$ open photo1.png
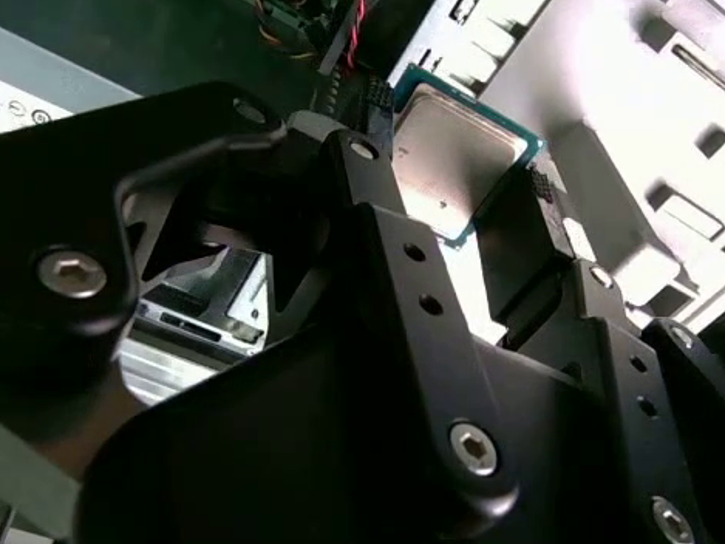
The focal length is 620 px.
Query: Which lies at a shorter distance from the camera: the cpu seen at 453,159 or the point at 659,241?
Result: Should be the cpu seen at 453,159.
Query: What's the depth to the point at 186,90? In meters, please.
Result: Looks like 0.107 m.
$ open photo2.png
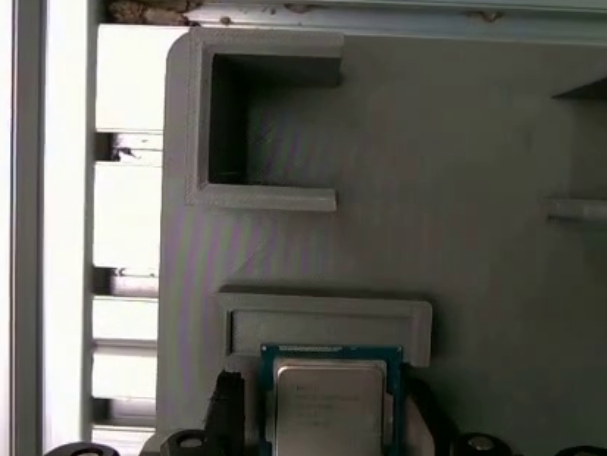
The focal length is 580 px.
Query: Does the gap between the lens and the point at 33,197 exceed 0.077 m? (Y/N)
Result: Y
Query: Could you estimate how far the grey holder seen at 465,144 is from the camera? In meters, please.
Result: About 0.162 m from the camera.
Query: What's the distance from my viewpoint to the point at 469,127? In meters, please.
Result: The depth is 0.161 m.
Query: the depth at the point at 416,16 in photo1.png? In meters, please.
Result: Its depth is about 0.188 m.
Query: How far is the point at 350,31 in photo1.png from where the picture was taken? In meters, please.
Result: It's 0.199 m away.
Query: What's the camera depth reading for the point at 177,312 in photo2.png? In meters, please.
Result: I'd say 0.166 m.
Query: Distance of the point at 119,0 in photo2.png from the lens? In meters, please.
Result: Its depth is about 0.170 m.
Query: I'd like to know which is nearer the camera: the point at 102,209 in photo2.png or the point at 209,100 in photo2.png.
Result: The point at 209,100 in photo2.png is closer.
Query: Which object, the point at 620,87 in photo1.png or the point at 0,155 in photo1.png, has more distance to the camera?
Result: The point at 620,87 in photo1.png is further away.
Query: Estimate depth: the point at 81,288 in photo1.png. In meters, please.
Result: Roughly 0.067 m from the viewpoint.
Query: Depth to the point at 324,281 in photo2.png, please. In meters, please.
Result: 0.165 m or so.
